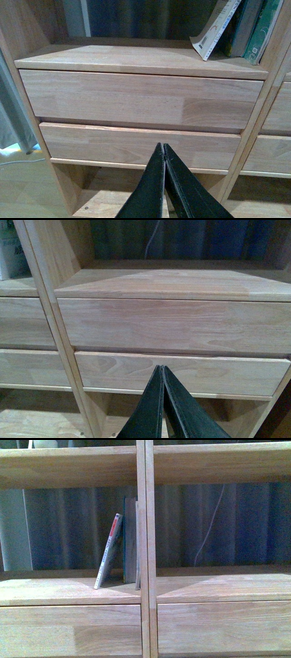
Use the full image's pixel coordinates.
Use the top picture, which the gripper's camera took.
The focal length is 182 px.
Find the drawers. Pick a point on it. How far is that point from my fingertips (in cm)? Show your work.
Where the fingertips would meet: at (161, 149), depth ≈ 10.2 cm
Drawers: at (137, 97), depth ≈ 42.4 cm
Forward = object depth - fingertip depth = 42.4 - 10.2 = 32.2 cm
Right of the fingertips ≈ -2.8 cm
Down from the fingertips ≈ -5.4 cm
Distance = √(forward² + right² + down²) = √(32.2² + (-2.8)² + (-5.4)²) = 32.8 cm
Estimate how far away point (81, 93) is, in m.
0.430
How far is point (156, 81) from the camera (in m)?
0.399
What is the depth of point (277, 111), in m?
0.420
